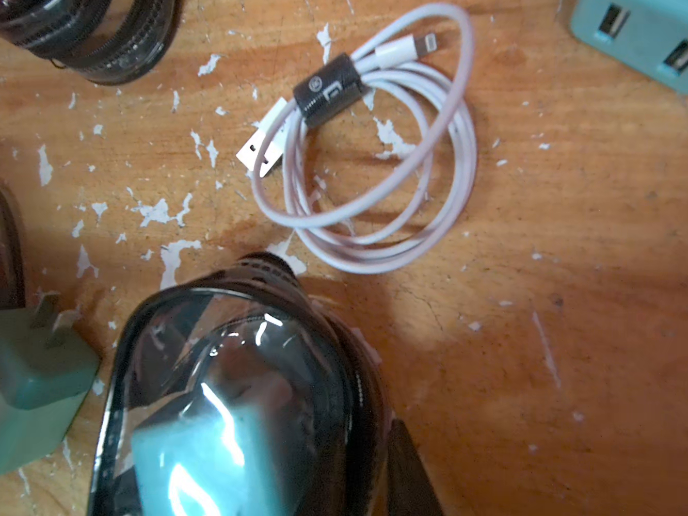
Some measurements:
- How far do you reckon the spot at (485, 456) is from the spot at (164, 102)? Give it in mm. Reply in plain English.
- Just about 176 mm.
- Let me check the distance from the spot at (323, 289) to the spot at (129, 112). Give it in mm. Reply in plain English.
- Around 121 mm.
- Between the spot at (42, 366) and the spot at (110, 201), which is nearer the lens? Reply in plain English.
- It looks like the spot at (42, 366) is nearer.
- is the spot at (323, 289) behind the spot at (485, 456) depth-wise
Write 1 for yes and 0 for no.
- 1
